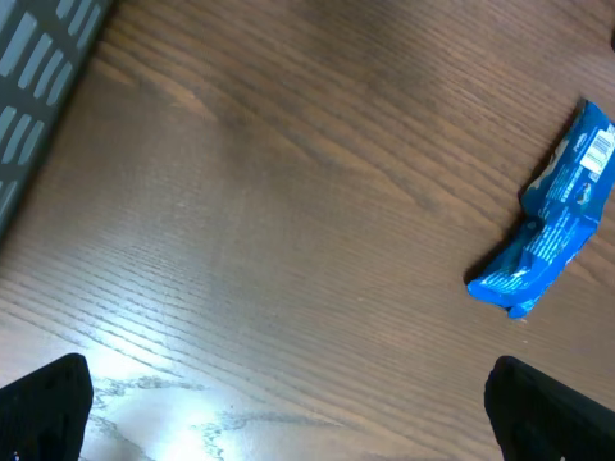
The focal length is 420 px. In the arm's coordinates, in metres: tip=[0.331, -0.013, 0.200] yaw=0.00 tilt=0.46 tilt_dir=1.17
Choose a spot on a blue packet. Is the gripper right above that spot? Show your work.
Blue packet: at (566, 196)
Going straight down, the gripper lands at: (228, 269)
Error right in the image ≈ 0.241 m
Error up in the image ≈ 0.054 m
Image right, in the arm's axes = (cos(yaw), sin(yaw)) = (cos(0.00), sin(0.00)) = (1.000, 0.000)
Image up, in the arm's axes = (-sin(yaw), cos(yaw)) = (0.000, 1.000)
Move = error right * image right + error up * image up = 0.241 * (1.000, 0.000) + 0.054 * (0.000, 1.000) = (0.241, 0.054) m
Goal = tip + move = (0.331, -0.013) + (0.241, 0.054) = (0.572, 0.041) m
Distance to move = sqrt(0.241^2 + 0.054^2) = 0.247 m
Lined up (within 0.02 m)? 0.247 >= 0.02, so no
